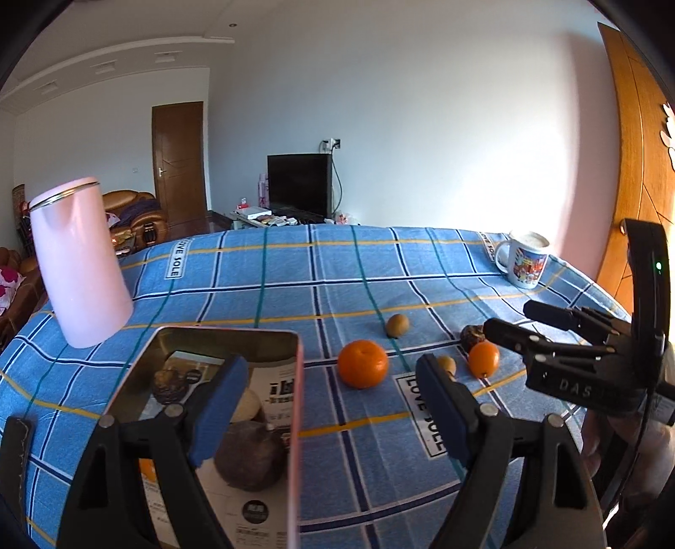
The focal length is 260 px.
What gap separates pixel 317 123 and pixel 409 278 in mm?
1727

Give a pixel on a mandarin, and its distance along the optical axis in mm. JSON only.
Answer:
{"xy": [363, 364], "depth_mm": 212}

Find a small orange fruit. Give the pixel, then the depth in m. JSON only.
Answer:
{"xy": [484, 359], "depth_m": 0.219}

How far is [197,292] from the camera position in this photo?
35.4 centimetres

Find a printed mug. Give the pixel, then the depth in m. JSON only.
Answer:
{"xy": [525, 260], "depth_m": 0.377}

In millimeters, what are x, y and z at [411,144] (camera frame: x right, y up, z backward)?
(442, 781, -1190)

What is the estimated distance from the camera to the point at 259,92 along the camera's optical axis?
2.01m

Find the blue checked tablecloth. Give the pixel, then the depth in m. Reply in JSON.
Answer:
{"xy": [338, 270], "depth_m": 0.403}

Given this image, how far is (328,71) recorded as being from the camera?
1350 millimetres

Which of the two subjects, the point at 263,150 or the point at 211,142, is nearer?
the point at 263,150

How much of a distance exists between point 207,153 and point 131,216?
5.795ft

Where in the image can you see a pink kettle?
(78,262)

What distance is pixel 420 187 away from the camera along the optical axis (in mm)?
1261

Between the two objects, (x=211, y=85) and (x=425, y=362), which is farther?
(x=211, y=85)

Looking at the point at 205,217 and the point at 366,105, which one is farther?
the point at 205,217

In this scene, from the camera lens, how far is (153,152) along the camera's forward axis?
9.337 ft

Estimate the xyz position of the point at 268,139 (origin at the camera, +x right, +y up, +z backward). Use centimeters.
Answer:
(-59.8, 144.2, -213.3)

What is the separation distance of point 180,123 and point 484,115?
4.13 meters

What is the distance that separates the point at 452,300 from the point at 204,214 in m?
4.46

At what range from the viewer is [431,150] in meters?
1.12

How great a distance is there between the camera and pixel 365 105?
128.7 cm

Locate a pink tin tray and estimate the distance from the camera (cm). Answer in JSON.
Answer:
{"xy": [295, 422], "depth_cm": 14.5}

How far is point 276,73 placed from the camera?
5.657 ft
